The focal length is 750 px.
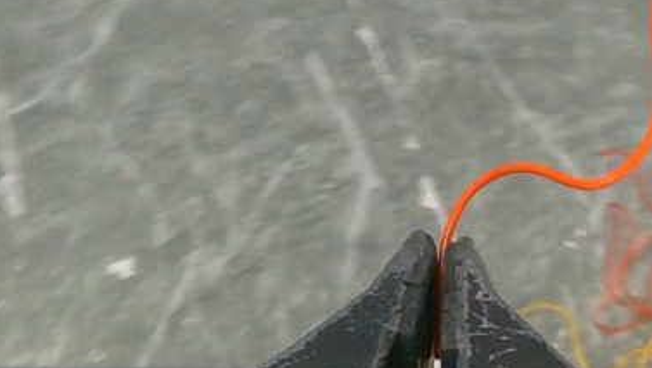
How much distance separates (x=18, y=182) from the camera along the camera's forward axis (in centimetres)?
46.2

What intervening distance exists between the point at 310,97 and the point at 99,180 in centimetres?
13.2

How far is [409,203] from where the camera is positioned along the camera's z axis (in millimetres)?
458

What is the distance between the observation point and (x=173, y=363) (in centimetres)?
42.5

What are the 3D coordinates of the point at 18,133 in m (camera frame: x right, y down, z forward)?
(-0.174, -0.030, 0.473)

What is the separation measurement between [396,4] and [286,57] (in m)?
0.086

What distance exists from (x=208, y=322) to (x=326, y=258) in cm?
7.3

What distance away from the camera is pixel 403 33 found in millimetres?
502

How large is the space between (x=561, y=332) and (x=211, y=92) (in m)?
0.260

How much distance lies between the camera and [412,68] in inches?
19.38

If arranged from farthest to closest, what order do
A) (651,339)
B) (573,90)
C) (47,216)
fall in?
(573,90)
(47,216)
(651,339)

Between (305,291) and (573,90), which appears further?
(573,90)

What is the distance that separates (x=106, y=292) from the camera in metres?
0.439

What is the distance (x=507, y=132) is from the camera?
476 millimetres

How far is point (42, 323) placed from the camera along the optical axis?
1.421 feet

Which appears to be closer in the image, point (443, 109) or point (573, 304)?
point (573, 304)

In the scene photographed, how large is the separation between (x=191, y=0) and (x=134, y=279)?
7.29 inches

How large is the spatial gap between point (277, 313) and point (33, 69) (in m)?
0.211

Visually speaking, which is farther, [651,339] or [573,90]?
[573,90]

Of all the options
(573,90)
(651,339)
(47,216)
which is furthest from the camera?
(573,90)

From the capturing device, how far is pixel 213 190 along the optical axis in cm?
46.1

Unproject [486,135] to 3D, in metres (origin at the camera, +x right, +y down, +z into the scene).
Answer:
(0.105, -0.031, 0.475)

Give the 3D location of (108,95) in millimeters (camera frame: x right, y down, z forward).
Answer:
(-128, -54, 482)
